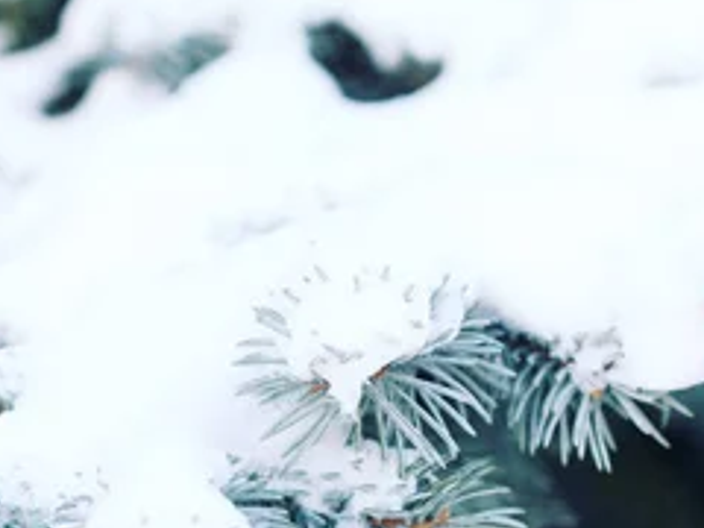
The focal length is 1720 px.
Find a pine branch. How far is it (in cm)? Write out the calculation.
Location: (376, 362)
Opposite edges: (244, 347), (506, 379)
Span in the image = √((506 − 244)² + (379 − 347)²) = 264 px
Actual span ≈ 4.8 cm
Distance from the camera = focal length × actual span / span in the image = 1720 × 4.8 / 264 = 31.3 cm
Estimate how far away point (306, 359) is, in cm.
30.1
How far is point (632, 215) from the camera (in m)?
0.35
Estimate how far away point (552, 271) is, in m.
0.34
